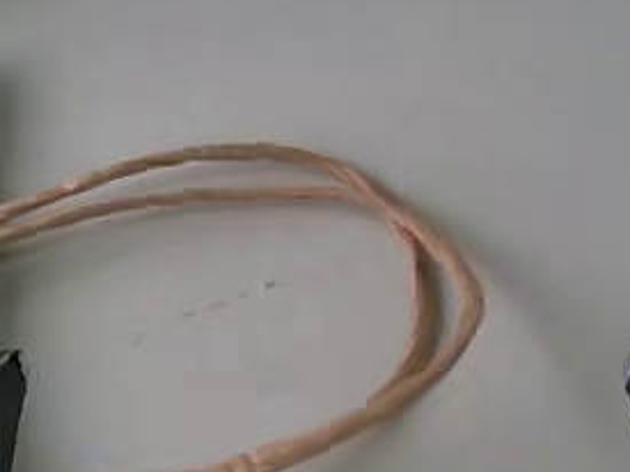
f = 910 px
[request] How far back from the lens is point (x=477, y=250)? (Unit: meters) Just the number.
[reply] 0.157
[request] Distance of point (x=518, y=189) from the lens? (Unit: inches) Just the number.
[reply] 6.4
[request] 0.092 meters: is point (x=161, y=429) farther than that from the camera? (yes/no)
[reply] yes
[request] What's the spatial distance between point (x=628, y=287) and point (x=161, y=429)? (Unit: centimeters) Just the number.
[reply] 7.9
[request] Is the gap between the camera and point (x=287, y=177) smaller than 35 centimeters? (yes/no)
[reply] yes
